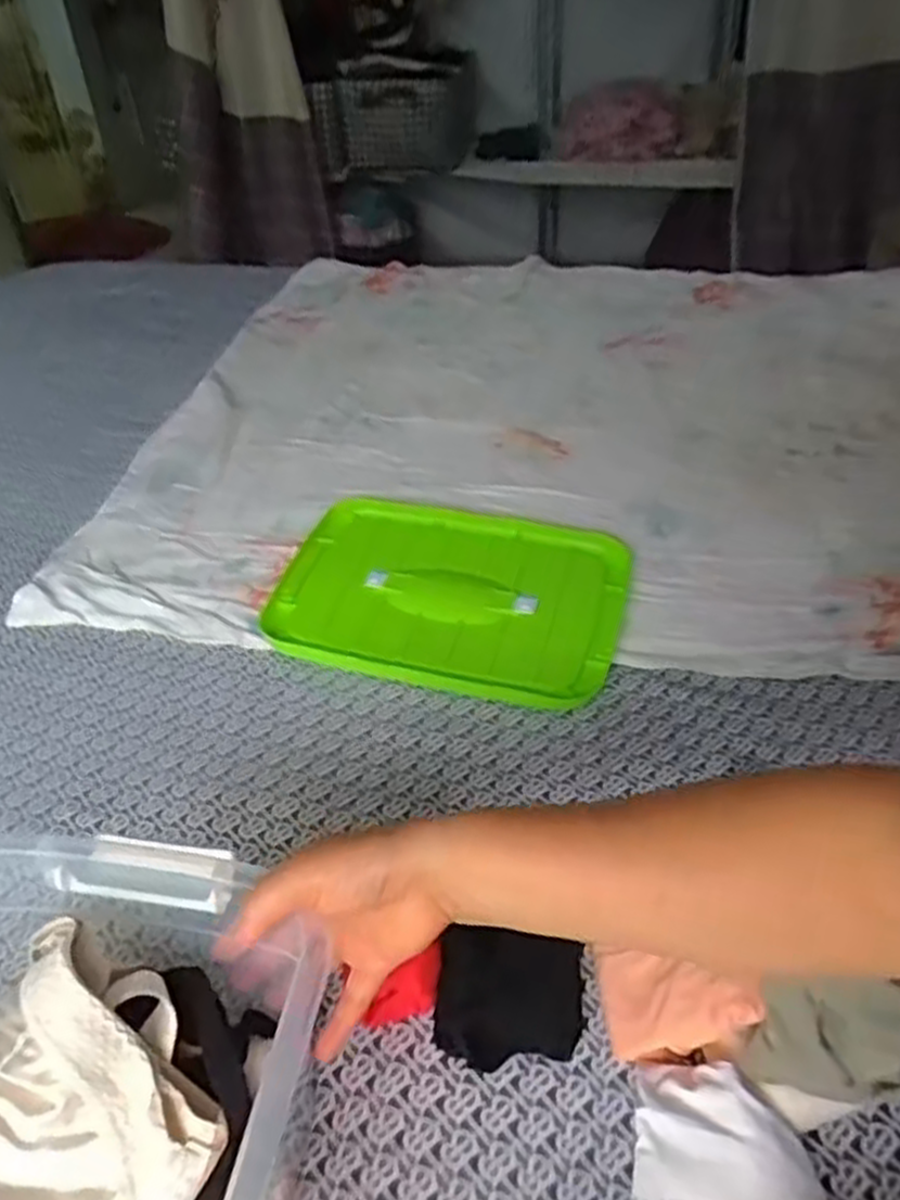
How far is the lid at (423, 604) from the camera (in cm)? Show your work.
Endpoints: (282, 574), (622, 630)
Actual span ≈ 34.5 cm
Span in pixels = sqrt((622 - 282)^2 + (630 - 574)^2) = 345 px
Focal length ≈ 860 px
Depth = focal length * actual span / span in pixels = 860 * 34.5 / 345 = 86.0 cm
